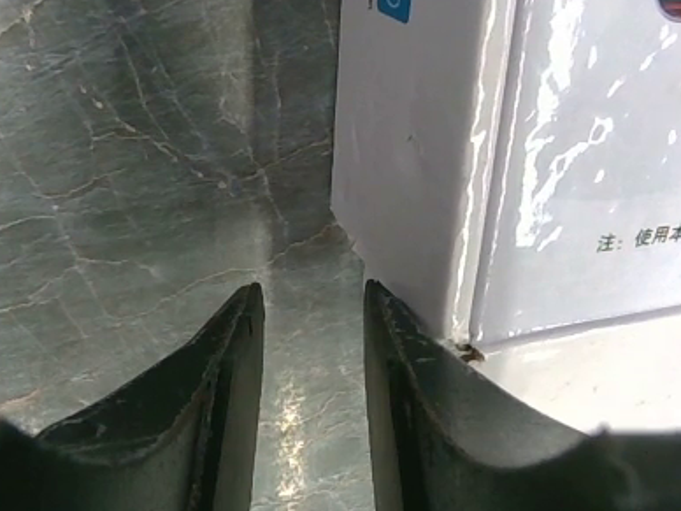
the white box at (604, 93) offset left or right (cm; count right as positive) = 4.5
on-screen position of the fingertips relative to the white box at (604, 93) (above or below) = below
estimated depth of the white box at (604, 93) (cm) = 10.5
